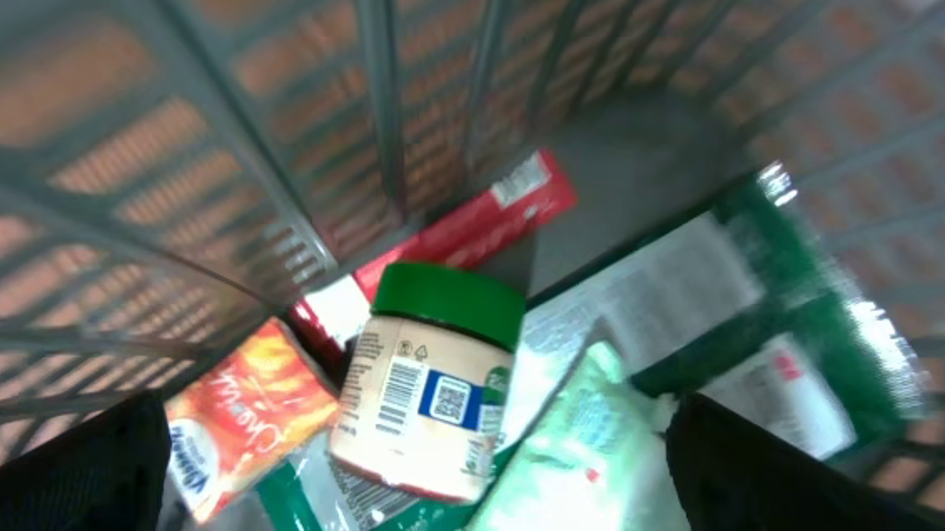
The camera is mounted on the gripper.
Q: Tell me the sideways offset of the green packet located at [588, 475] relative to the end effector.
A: Right: 2.9 in.
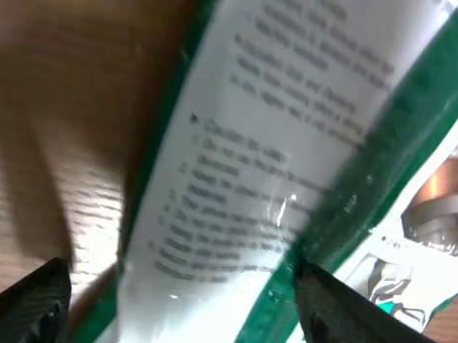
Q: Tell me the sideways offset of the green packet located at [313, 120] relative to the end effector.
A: Right: 1.3 in.
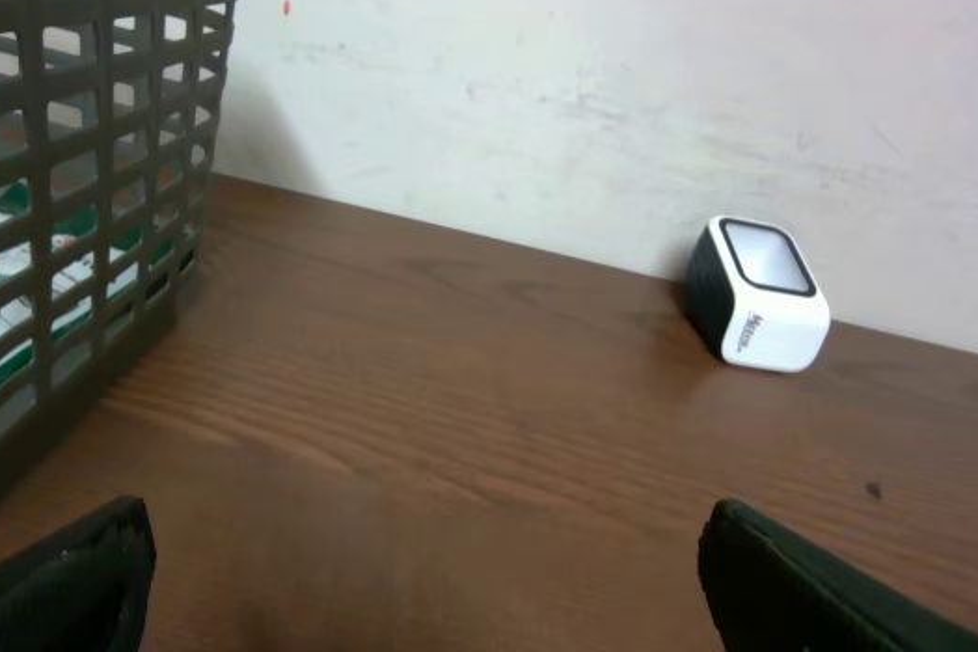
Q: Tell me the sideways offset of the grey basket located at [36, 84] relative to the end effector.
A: Left: 5.1 in.
